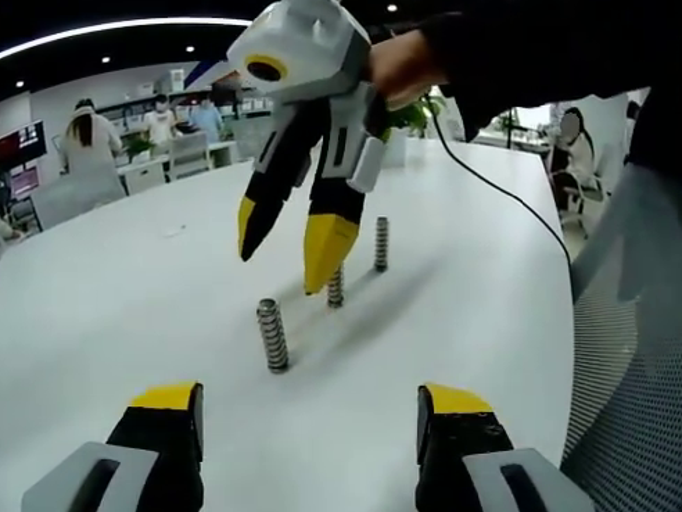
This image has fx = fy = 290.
Estimate depth: the spot at (290, 106). Answer in a sentence.
=> The camera is separated from the spot at (290, 106) by 19.9 cm.
Would the spot at (437, 18) be more than 6.7 cm from the camera in this shot? True or false?
=> True.
Which one is less deep in the scene, the spot at (448, 380) or the spot at (433, 193)? Answer in a sentence.
=> In this photo, of the spot at (448, 380) and the spot at (433, 193), the one closer to the camera is the spot at (448, 380).
If you measured from the camera, would the spot at (451, 268) or the spot at (101, 262) be closer? Answer in a sentence.
=> From the camera's viewpoint, the closer of the spot at (451, 268) and the spot at (101, 262) is the spot at (451, 268).
Between the spot at (290, 106) and the spot at (408, 124), how far is it? Answer in a sentence.
=> The real-world distance between the spot at (408, 124) and the spot at (290, 106) is approximately 71.4 cm.
Give the depth of the spot at (408, 124) relative to the camera. Answer in a sentence.
=> Measured from the camera, the spot at (408, 124) is 80.7 cm away.
Measure the straight-line distance from the spot at (448, 380) to the spot at (433, 193). Answer in a sentence.
=> The spot at (448, 380) and the spot at (433, 193) sit about 48.6 cm from each other.
